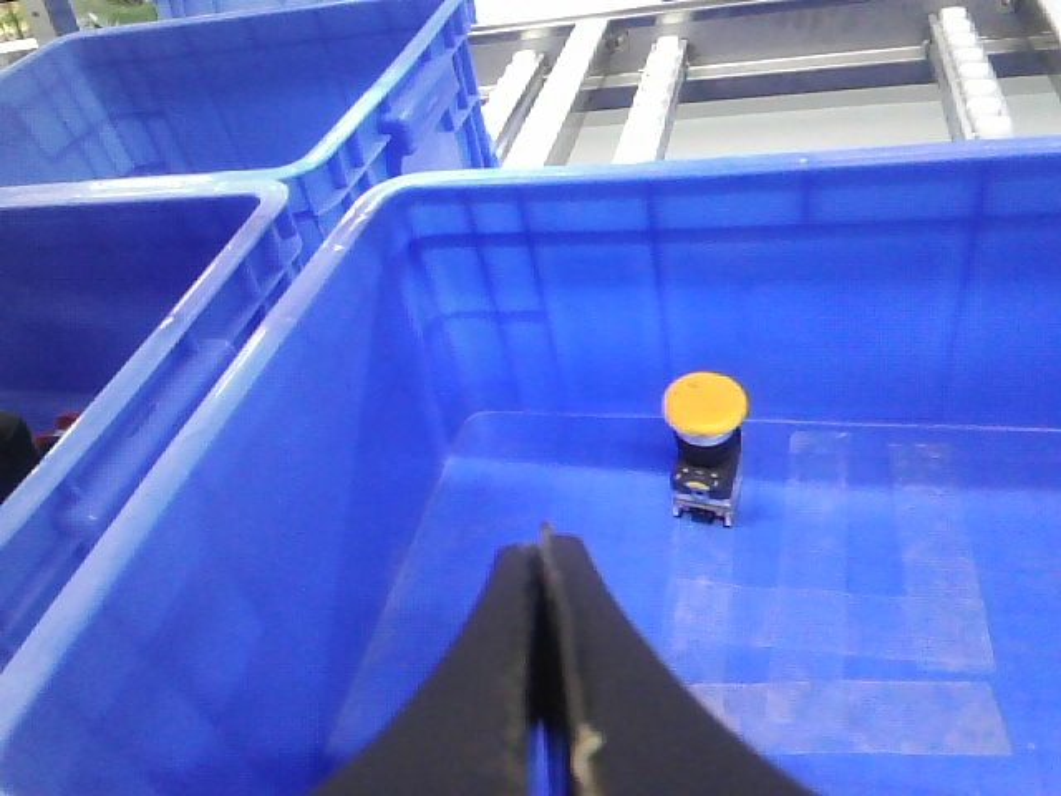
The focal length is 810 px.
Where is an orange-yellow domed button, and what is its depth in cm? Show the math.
Pixel: (705, 405)
Endpoints: (663, 403), (748, 403)
Apparent span = 748 − 663 = 85 px
Actual span ≈ 3.7 cm
Depth = focal length × actual span ÷ apparent span = 810 × 3.7 ÷ 85 = 35.3 cm
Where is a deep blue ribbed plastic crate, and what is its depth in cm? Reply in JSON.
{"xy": [334, 98], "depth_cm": 71.1}
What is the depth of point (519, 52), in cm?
94.7
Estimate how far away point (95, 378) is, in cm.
55.7
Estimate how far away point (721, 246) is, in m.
0.37
